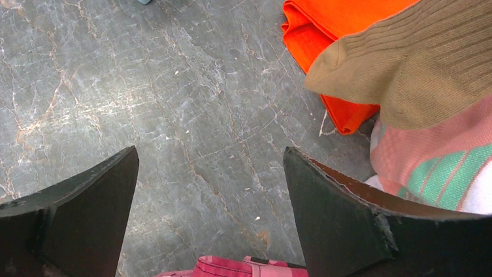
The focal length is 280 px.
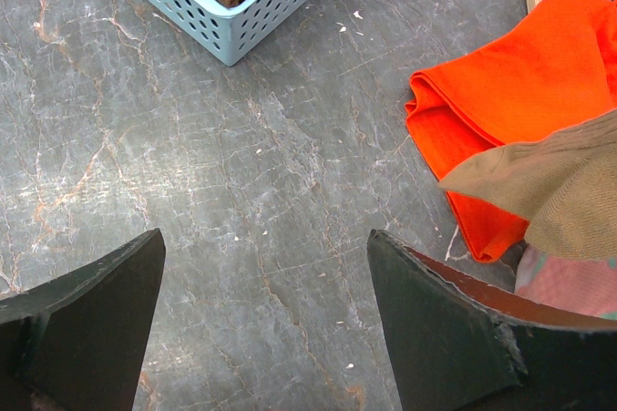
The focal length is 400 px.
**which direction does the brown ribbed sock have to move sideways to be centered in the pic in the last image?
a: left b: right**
a

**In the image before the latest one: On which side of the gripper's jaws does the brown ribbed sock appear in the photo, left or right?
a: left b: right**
b

